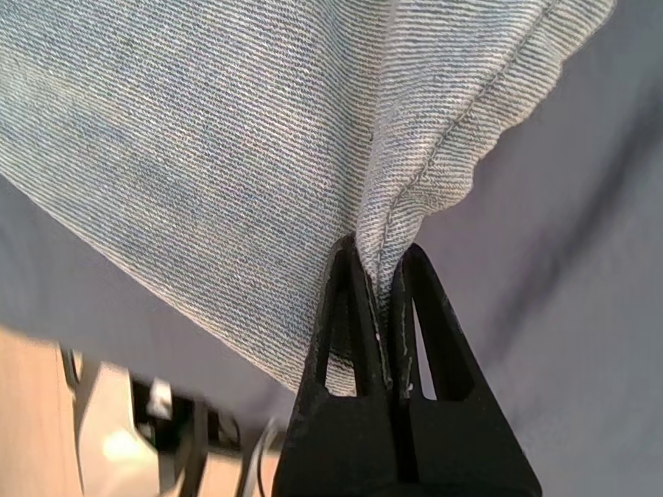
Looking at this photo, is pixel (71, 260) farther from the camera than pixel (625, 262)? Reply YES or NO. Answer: YES
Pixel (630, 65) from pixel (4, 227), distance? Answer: about 25 cm
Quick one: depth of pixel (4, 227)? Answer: about 21 cm
